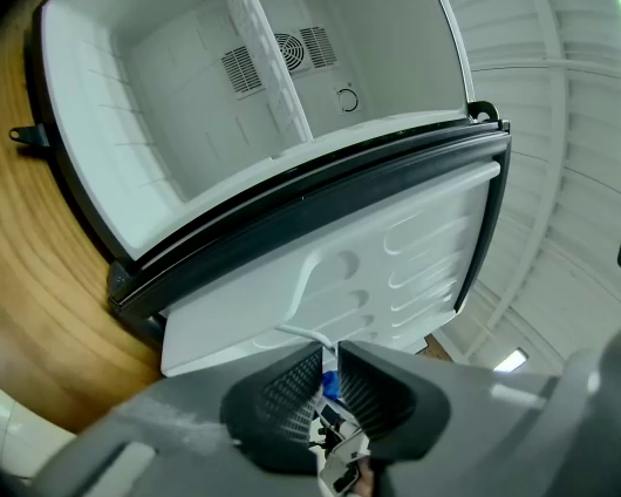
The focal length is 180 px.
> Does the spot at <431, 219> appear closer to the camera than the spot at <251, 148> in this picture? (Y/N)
Y
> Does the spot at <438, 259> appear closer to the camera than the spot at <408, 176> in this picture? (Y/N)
N
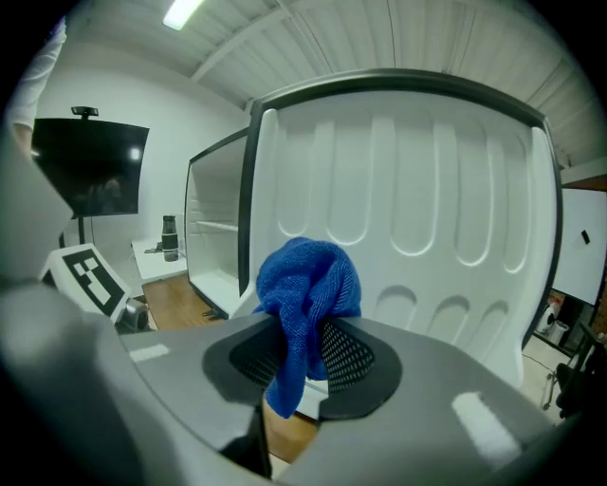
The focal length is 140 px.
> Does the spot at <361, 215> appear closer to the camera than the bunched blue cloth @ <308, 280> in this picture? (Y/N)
N
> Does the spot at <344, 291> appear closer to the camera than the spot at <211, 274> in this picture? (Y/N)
Y
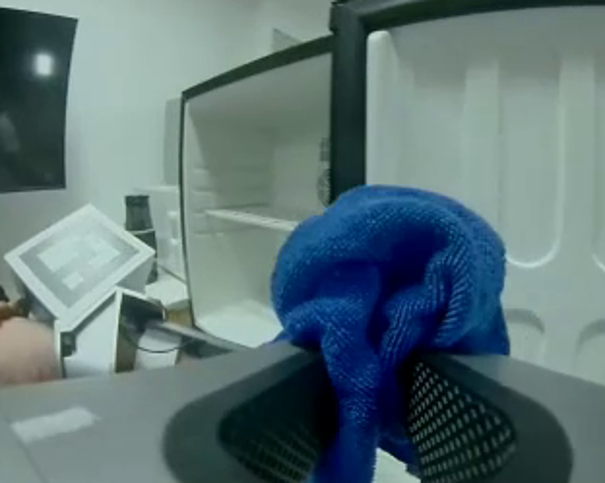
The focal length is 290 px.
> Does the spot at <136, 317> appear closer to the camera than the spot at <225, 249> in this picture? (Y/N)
Y
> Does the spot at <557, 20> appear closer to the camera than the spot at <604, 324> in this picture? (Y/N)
Y
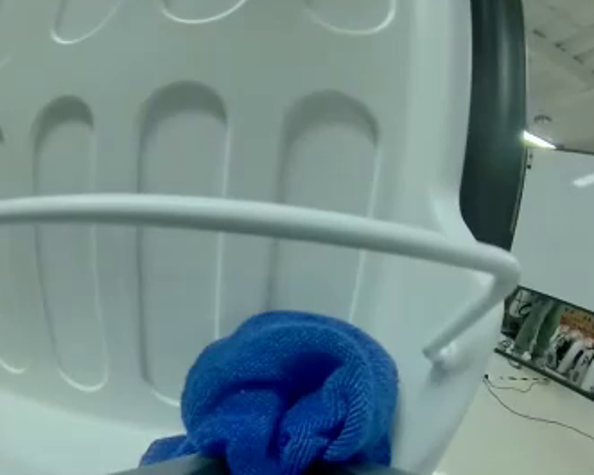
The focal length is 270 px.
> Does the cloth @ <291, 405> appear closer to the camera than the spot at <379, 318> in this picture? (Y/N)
Y
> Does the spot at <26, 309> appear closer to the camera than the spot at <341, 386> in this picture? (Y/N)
N
